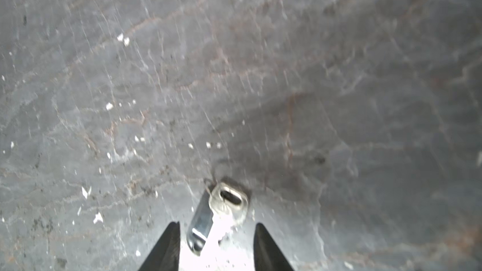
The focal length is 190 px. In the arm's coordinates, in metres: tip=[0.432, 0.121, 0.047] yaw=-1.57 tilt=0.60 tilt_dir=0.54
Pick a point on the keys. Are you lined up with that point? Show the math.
Keys: pixel (220, 207)
Spot straight below the gripper: (231, 205)
Gap right in the picture ≈ -0.008 m
Gap up in the picture ≈ -0.002 m
Picture right, in the arm's axes = (cos(yaw), sin(yaw)) = (cos(-1.57), sin(-1.57)) = (0.001, -1.000)
Picture up, in the arm's axes = (-sin(yaw), cos(yaw)) = (1.000, 0.001)
Move = gap right × picture right + gap up × picture up = -0.008 × (0.001, -1.000) + (-0.002) × (1.000, 0.001) = (-0.002, 0.008) m
Target = tip + move = (0.432, 0.121) + (-0.002, 0.008) = (0.430, 0.129) m
Distance to move = √((-0.002)² + 0.008²) = 0.008 m
Lined up (within 0.02 m)? 0.008 < 0.02, so yes
